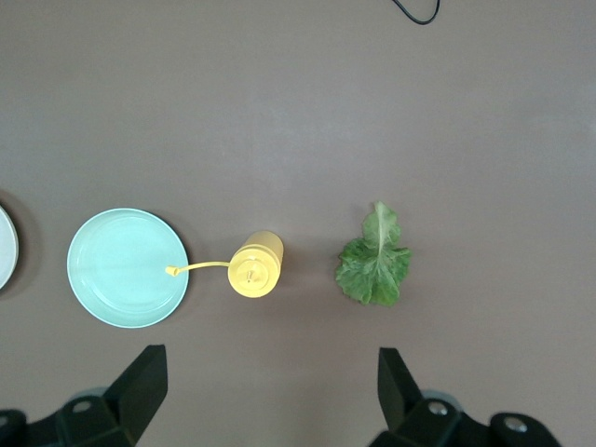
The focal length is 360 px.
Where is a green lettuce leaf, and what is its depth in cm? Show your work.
Position in the image: (371, 270)
Opposite edges: (355, 299), (399, 226)
Size in the image = √((399 − 355)² + (299 − 226)²) = 85 px
Real size ≈ 14.0 cm
Depth = focal length × real size ÷ size in the image = 360 × 14.0 ÷ 85 = 59.3 cm
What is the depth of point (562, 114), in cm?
57.1
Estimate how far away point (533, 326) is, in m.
0.611
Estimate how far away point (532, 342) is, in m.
0.614
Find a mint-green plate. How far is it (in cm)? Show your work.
Position in the image: (121, 251)
Opposite edges: (127, 209), (127, 327)
Size in the image = 327 − 209 = 118 px
Real size ≈ 19.6 cm
Depth = focal length × real size ÷ size in the image = 360 × 19.6 ÷ 118 = 59.8 cm
